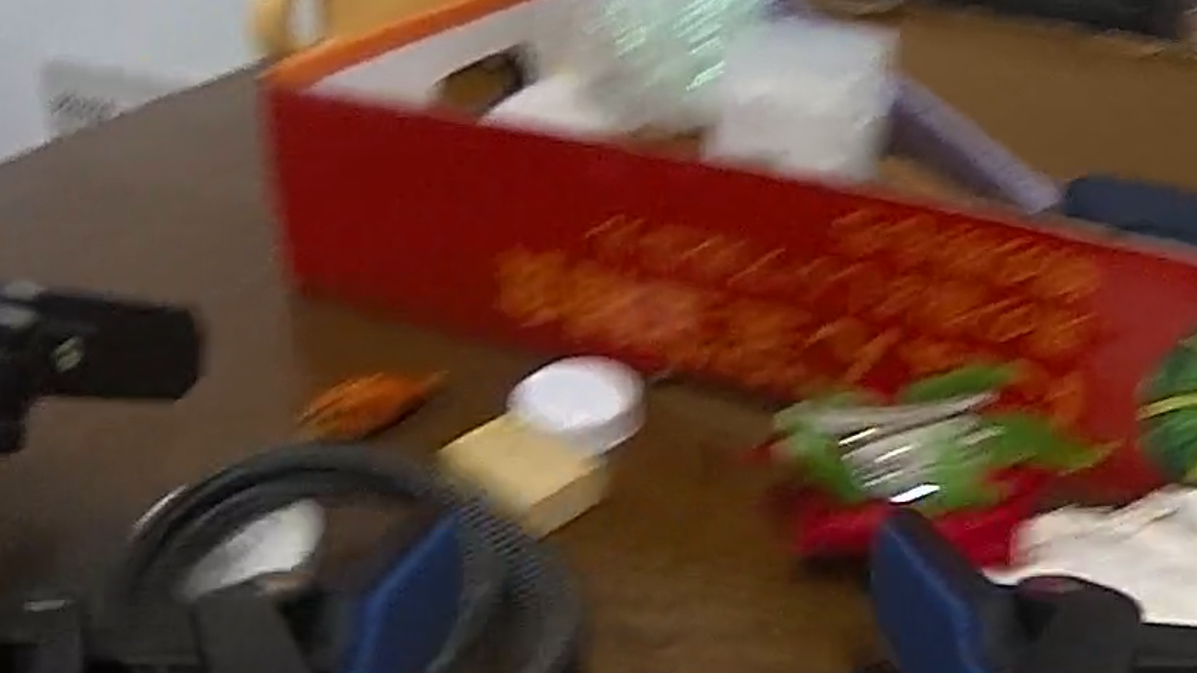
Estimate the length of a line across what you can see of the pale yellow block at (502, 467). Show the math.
Actual span: about 3.7 cm
Edge pixels: (449, 444), (591, 506)
Span in pixels = sqrt((591 - 449)^2 + (506 - 444)^2) = 155 px
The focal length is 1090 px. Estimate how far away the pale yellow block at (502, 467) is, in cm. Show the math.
Depth = focal length * actual span / span in pixels = 1090 * 3.7 / 155 = 26.0 cm
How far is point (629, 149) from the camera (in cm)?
26.5
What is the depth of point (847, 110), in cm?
28.7
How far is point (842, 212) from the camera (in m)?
0.249
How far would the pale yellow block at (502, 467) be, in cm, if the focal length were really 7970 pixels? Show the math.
Depth = focal length * actual span / span in pixels = 7970 * 3.7 / 155 = 190.3 cm
